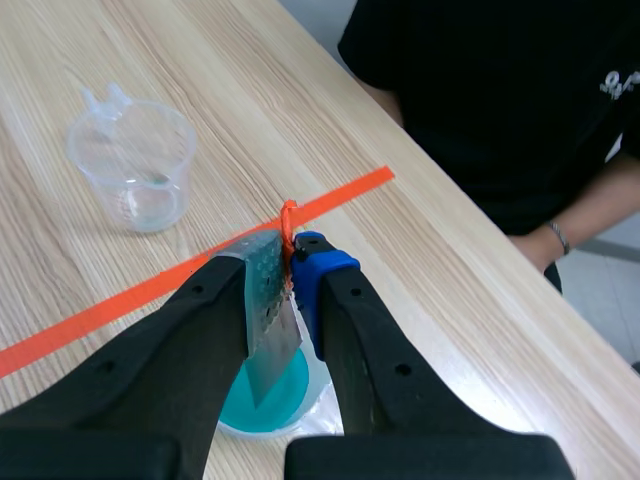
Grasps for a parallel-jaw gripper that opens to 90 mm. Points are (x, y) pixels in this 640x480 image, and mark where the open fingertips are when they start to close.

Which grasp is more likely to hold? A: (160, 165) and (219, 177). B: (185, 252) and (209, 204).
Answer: A

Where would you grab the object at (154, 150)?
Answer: [[166, 164], [211, 180]]

